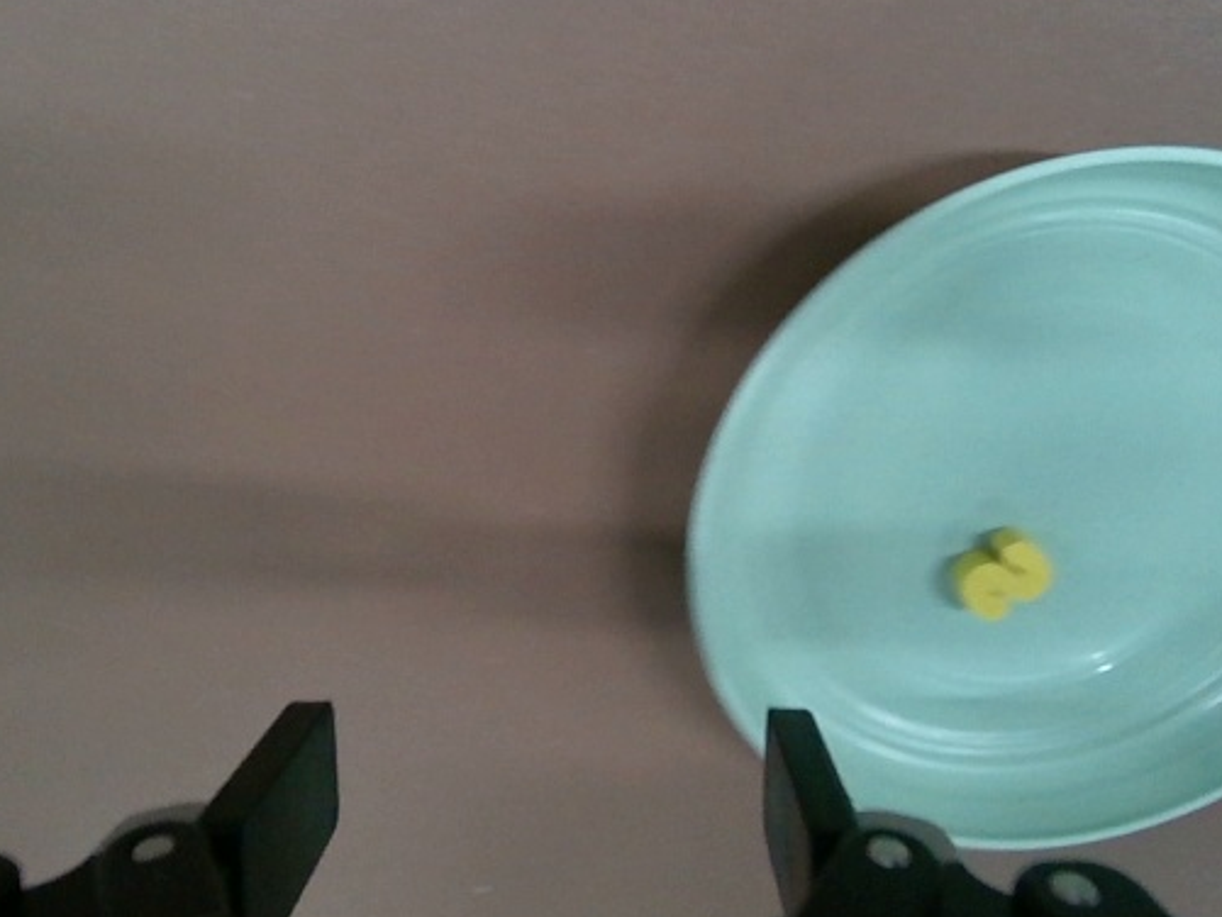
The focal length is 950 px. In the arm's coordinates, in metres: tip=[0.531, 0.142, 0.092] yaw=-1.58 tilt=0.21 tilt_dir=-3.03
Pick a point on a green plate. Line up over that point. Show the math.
Green plate: at (1101, 376)
Spot straight below the gripper: (565, 503)
Error right in the image ~ 0.140 m
Error up in the image ~ 0.036 m
Image right, in the arm's axes = (cos(yaw), sin(yaw)) = (cos(-1.58), sin(-1.58)) = (-0.009, -1.000)
Image up, in the arm's axes = (-sin(yaw), cos(yaw)) = (1.000, -0.009)
Move = error right * image right + error up * image up = 0.140 * (-0.009, -1.000) + 0.036 * (1.000, -0.009) = (0.035, -0.140) m
New position = tip + move = (0.531, 0.142) + (0.035, -0.140) = (0.566, 0.002) m
Length of the move = sqrt(0.035**2 + (-0.140)**2) = 0.144 m
Lined up to begin with (within 0.02 m)? 0.144 >= 0.02, so no
